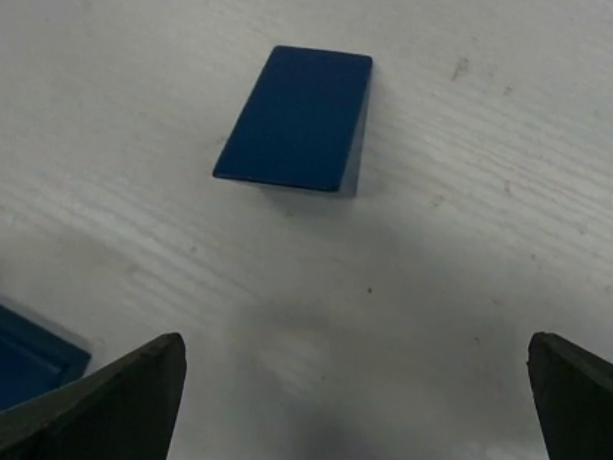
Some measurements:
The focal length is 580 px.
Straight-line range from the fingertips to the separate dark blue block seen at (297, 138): 5 cm.
